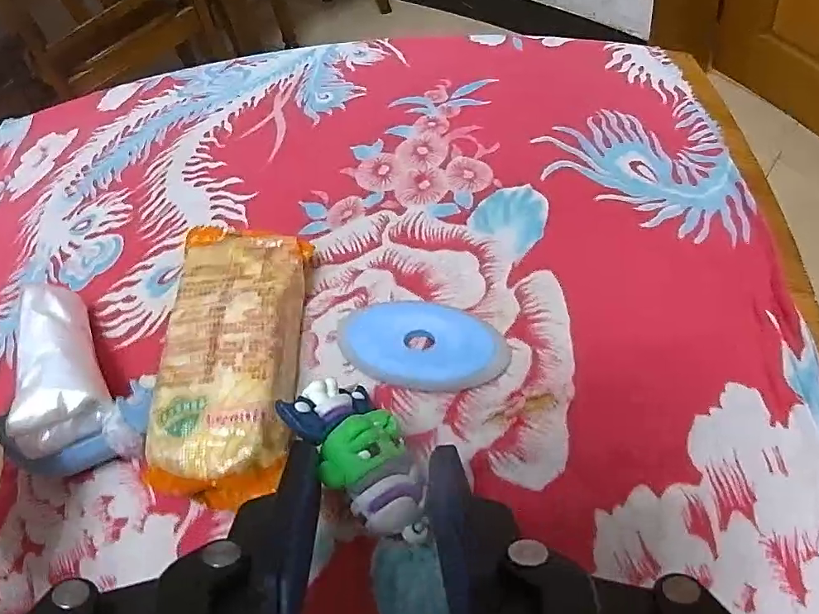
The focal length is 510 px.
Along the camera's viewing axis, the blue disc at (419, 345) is 157 mm out.
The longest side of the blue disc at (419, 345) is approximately 54 mm.
